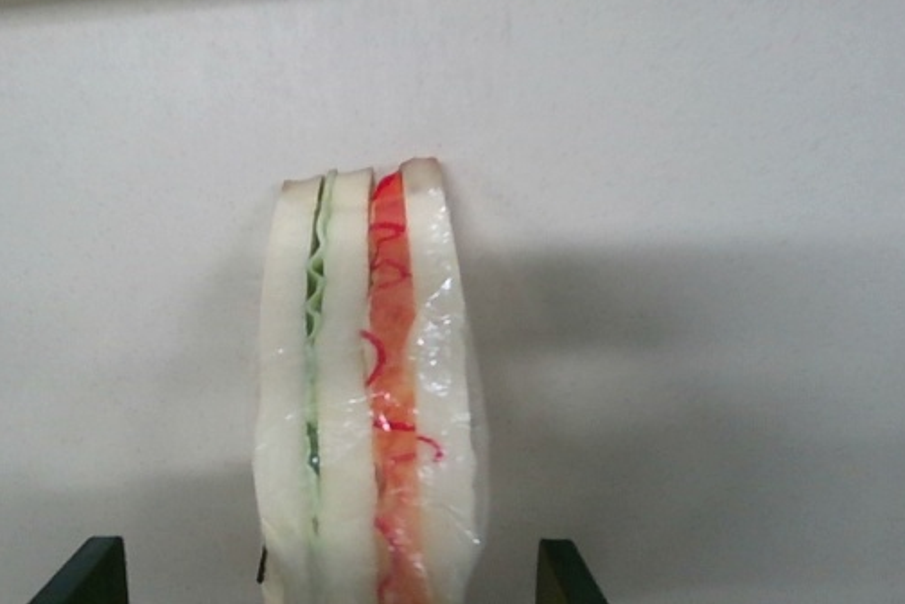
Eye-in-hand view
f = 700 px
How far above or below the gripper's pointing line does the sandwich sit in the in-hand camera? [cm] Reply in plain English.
The TCP, moving up or down in the tool frame to center on the sandwich, needs to go 3.0 cm up.

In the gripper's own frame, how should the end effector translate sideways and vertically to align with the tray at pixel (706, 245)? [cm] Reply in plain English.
The sideways and vertical offset from the gripper's axis to the tray at pixel (706, 245) is 10.4 cm to the right and 6.8 cm up.

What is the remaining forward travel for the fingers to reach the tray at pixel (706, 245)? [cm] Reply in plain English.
Ignoring sideways offset, the tray is ahead of the fingertips along the gripper's axis by 4.9 cm.

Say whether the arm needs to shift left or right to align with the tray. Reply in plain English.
The tray lies to the gripper's right.

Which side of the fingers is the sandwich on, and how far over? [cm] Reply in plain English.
The sideways correction needed to align the end effector with the sandwich is 0.8 cm to the right.

